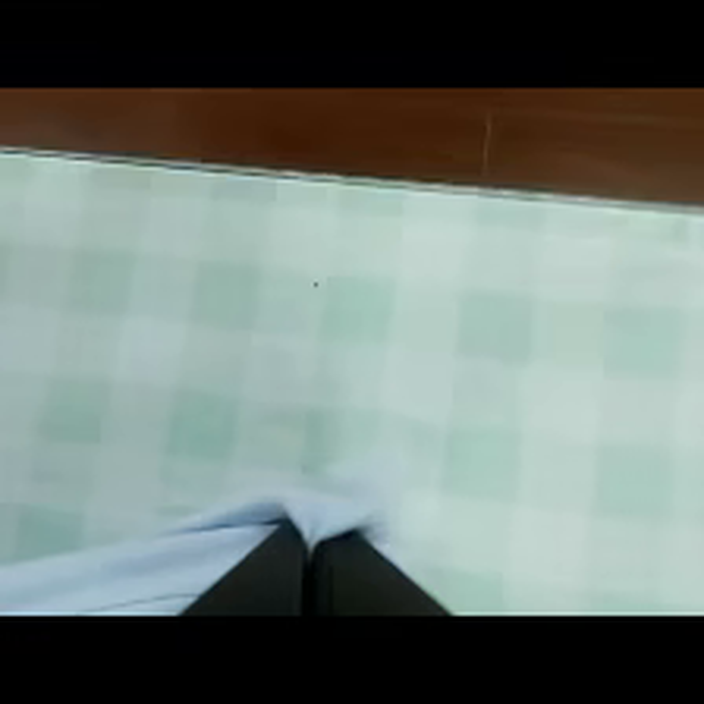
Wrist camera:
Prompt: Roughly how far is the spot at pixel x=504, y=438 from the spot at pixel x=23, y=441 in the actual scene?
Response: 277 millimeters

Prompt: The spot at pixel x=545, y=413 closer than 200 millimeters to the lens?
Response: no

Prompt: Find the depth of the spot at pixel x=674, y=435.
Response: 396 millimeters

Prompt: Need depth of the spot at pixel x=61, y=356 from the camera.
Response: 437 millimeters

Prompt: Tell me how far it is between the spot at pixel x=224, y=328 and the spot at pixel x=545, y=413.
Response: 193 millimeters

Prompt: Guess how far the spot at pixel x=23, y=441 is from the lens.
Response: 424 millimeters

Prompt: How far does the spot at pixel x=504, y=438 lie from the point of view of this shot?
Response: 401 millimeters

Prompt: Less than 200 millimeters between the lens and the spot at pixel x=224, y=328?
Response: no

